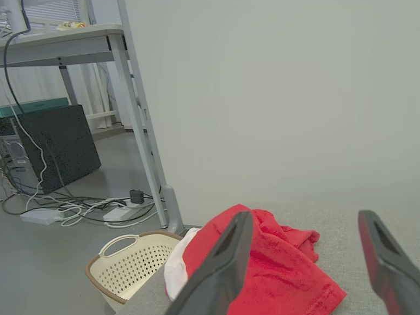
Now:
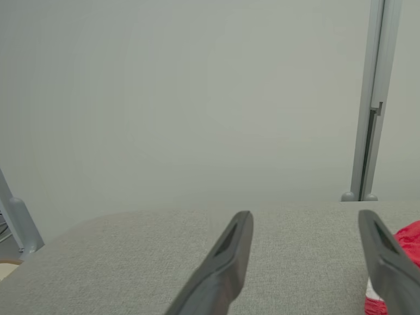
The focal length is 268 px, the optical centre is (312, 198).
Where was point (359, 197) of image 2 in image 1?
out of view
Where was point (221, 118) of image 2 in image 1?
[336, 127]
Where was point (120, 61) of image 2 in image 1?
[261, 79]
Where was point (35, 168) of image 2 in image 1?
[186, 163]
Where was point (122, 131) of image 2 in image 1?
[254, 136]
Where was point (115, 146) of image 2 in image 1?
[247, 148]
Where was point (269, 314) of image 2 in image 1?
hidden
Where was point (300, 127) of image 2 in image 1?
[408, 136]
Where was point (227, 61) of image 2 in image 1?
[348, 77]
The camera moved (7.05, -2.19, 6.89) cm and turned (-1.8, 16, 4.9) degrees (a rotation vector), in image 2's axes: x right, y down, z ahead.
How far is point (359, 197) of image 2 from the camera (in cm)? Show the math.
Same point in image 1: out of view, so can't triangulate
Estimated depth ~ 83.5 cm
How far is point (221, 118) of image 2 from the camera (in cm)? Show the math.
Same point in image 1: (336, 127)
Lens distortion: small
With the camera's turn undone = (336, 127) rotated by (1.8, -16, -4.9) degrees = (254, 118)
Disparity in x = 254 - 221 = 33 px
Pixels from centre = 254 - 312 = -58 px
Depth = (focal length * move right - pixels from centre * move ahead) / disparity = (268 * 7.05 - (-58) * 6.89) / 33 = (1889.4 - (-399.62)) / 33 = 2289.02 / 33 = 69.4 cm
